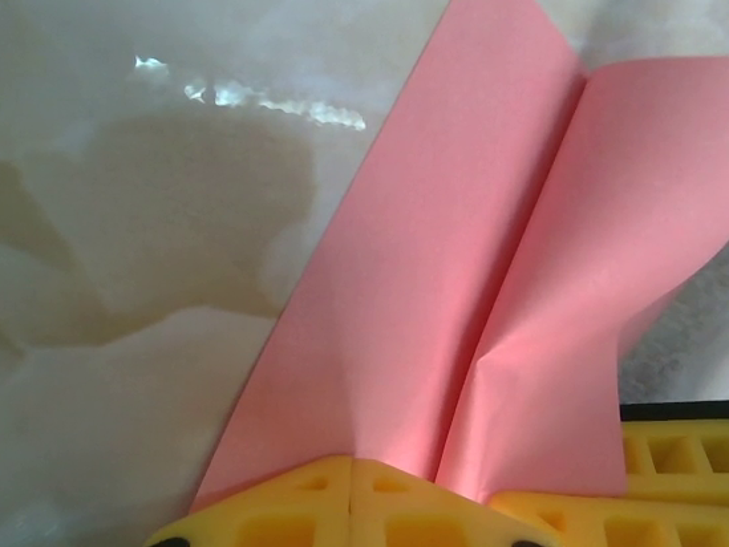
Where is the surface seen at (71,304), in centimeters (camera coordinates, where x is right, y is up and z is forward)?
(-3.2, -0.3, 5.5)

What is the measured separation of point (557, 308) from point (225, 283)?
6.1cm

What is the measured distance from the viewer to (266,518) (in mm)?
70

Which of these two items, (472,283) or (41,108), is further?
(472,283)

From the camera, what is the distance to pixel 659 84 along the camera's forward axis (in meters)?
0.085

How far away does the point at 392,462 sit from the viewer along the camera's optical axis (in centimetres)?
9.6

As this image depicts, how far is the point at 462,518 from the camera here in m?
0.069

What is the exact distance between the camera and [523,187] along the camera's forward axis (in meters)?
0.087

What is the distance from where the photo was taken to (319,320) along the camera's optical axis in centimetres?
7.5

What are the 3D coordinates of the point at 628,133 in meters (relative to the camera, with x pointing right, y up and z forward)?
(0.043, 0.023, 0.087)

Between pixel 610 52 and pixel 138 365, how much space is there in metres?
0.084

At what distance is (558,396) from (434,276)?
0.042 m

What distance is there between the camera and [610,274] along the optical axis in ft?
0.321

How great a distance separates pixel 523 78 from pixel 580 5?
13mm

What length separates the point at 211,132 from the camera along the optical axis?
0.056m

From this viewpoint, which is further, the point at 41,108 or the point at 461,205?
the point at 461,205

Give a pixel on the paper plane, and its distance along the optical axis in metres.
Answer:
(434,304), 0.086 metres

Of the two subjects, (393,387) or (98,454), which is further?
(393,387)
